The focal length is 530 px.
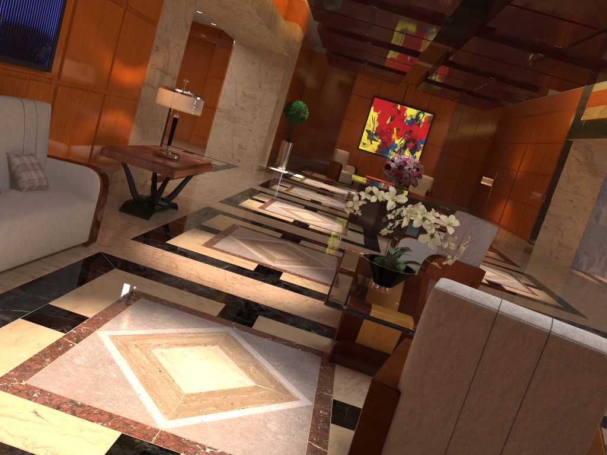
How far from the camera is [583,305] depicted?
7.62 meters

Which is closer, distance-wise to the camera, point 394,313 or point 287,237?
point 394,313

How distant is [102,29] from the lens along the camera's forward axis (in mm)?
4515

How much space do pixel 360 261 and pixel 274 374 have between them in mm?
1236

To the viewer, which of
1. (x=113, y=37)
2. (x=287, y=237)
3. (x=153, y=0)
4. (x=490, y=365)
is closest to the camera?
(x=490, y=365)

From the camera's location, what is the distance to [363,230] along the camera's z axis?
8.39 meters

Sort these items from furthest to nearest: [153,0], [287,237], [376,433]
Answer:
[287,237], [153,0], [376,433]

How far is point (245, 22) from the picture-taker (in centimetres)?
920

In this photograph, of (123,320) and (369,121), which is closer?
(123,320)

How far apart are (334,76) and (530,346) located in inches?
707

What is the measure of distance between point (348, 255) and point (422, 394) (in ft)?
7.23

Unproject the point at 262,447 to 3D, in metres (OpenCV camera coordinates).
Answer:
(-0.17, 0.98, 2.14)

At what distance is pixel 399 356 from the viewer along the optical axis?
6.37 ft

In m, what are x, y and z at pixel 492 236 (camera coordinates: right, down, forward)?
(1.63, 0.26, 4.54)

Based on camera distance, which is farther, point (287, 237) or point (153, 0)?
point (287, 237)

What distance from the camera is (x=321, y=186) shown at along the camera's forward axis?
43.9 feet

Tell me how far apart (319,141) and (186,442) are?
57.0 ft

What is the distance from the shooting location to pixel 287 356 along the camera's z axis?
3.04 m

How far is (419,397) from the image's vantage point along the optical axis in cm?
167

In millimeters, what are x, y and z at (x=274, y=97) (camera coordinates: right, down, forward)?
(-666, -2527, 12167)

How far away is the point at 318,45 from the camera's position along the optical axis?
18.5 m

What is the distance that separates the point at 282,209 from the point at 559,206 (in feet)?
23.5

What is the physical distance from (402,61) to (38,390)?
1073 centimetres
